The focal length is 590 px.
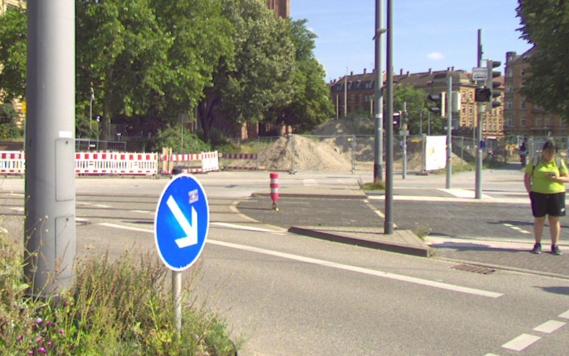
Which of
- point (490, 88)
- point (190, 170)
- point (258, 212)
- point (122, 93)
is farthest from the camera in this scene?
point (122, 93)

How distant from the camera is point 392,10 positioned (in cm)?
949

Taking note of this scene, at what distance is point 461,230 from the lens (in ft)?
37.2

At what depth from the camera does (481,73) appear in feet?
56.0

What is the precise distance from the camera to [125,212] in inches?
490

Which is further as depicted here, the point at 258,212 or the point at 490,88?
the point at 490,88

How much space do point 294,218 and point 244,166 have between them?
88.3 ft

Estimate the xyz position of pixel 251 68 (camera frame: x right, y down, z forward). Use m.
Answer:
(-2.93, -9.29, 51.19)

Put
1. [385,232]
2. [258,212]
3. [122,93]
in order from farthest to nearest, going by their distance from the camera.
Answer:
[122,93], [258,212], [385,232]

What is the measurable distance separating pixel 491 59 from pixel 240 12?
131 feet

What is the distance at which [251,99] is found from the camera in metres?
49.2

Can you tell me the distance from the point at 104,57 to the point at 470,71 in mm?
25103

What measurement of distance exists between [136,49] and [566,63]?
102 ft

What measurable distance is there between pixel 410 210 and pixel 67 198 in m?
8.70

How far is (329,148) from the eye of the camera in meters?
39.8

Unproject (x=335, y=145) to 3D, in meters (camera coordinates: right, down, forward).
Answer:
(3.59, -2.35, 44.27)

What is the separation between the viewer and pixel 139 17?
36726 millimetres

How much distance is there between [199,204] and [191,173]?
36.2 feet

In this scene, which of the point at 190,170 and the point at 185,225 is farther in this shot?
the point at 185,225

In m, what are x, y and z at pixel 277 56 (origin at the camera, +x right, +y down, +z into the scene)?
(-0.66, -10.67, 53.41)

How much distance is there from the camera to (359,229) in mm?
10142

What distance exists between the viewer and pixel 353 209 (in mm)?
14616

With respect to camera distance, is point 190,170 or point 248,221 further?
point 248,221
